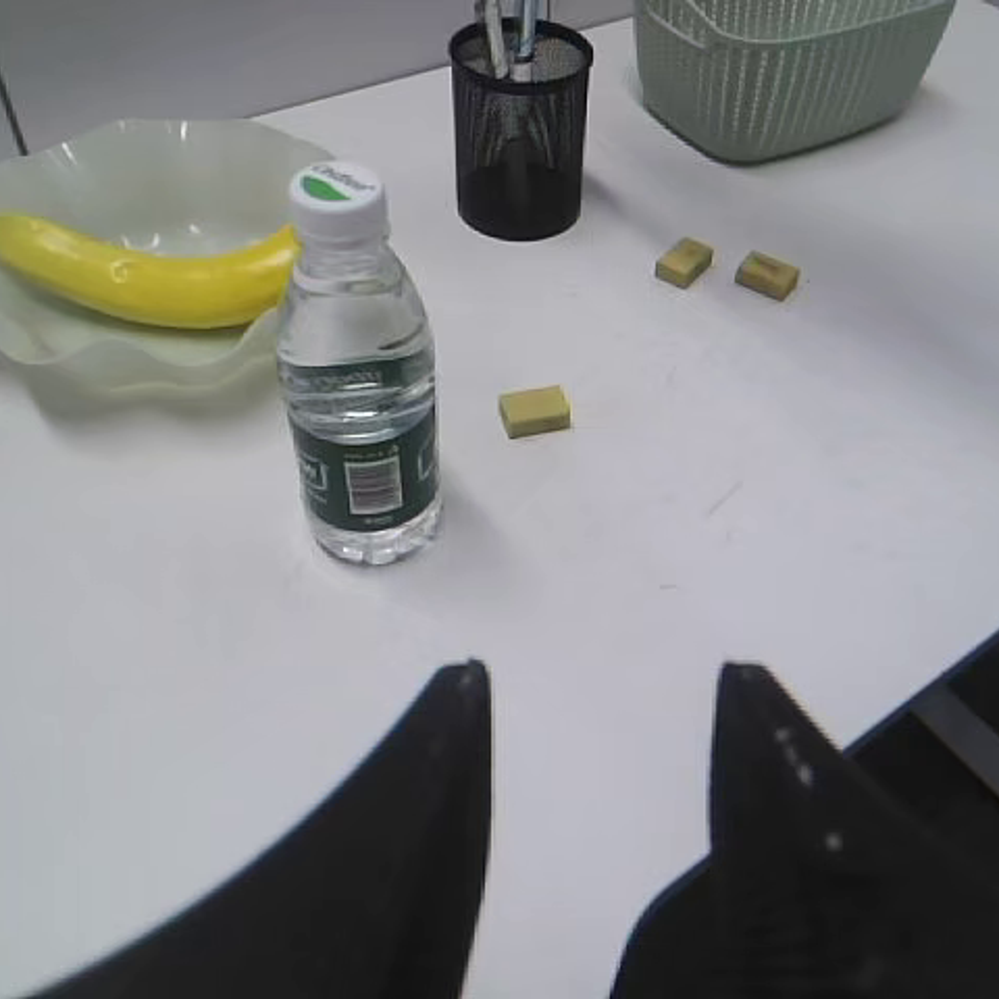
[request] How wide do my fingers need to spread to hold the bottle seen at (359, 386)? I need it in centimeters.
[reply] Around 5.7 cm across.
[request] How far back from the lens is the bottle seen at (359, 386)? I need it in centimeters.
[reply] About 36.9 cm.
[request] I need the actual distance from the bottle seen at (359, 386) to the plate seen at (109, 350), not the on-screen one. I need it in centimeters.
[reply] Around 16.1 cm, point to point.
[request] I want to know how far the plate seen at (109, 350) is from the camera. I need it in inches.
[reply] 18.1 in.
